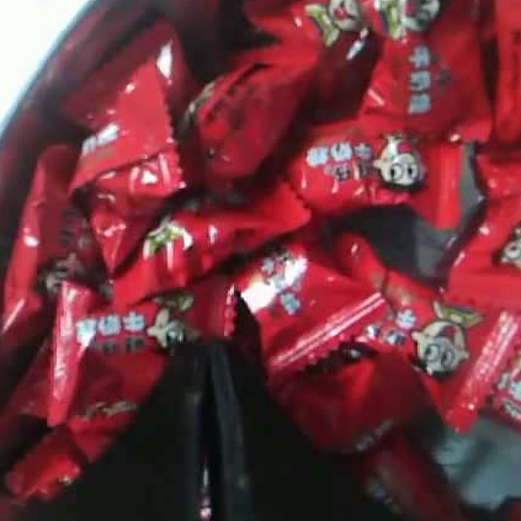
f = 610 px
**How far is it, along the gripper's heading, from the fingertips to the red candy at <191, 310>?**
1.3 cm.

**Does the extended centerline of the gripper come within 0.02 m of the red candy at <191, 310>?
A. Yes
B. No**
A

